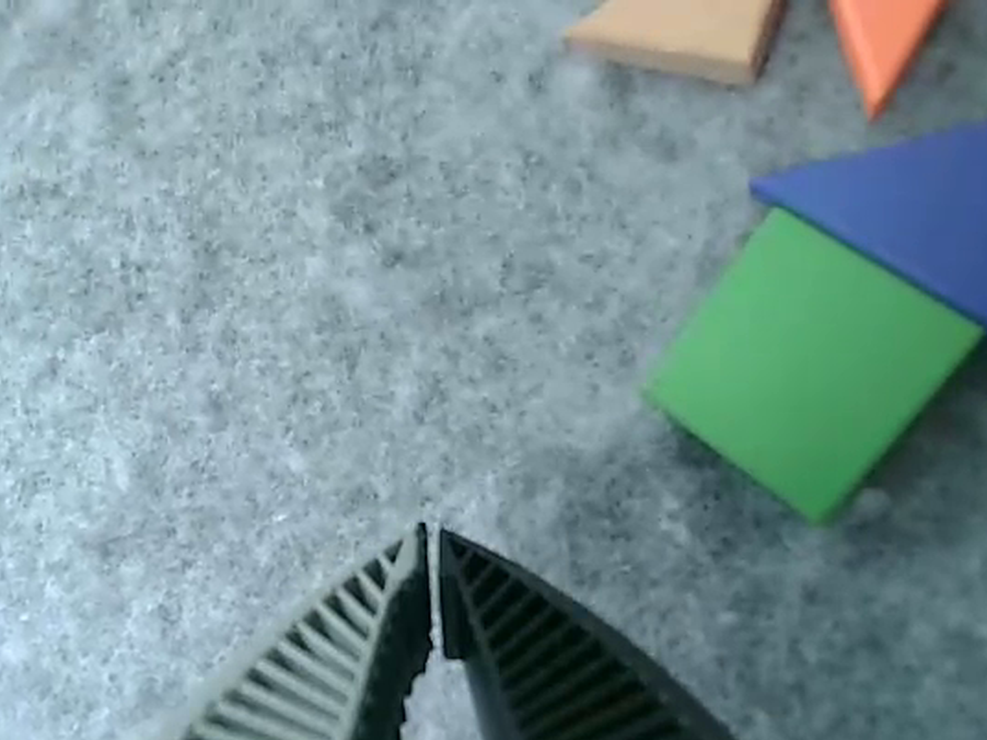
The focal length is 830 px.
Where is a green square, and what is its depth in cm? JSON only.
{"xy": [809, 359], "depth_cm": 12.5}
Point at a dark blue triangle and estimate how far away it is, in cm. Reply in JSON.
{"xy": [975, 221], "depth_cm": 11.9}
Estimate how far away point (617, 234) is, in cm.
14.8
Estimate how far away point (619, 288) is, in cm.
14.7
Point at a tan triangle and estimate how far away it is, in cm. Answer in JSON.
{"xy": [680, 34], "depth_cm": 13.9}
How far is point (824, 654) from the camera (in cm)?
13.0
